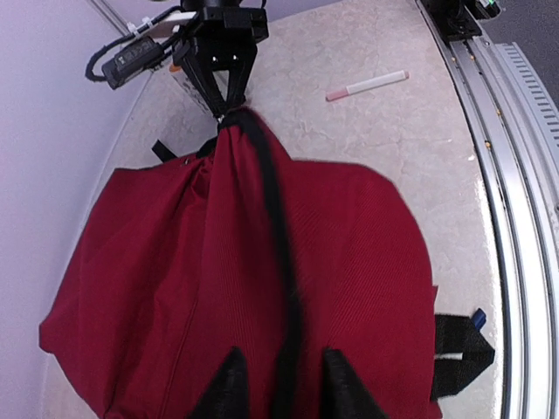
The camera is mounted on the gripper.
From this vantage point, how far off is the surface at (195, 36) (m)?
0.239 m or so.

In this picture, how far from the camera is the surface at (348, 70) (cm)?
Somewhere near 43.7 cm.

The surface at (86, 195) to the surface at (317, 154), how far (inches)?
Around 21.5 in, point to point.

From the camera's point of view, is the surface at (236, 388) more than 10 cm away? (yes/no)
No

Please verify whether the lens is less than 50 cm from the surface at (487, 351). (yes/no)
Yes

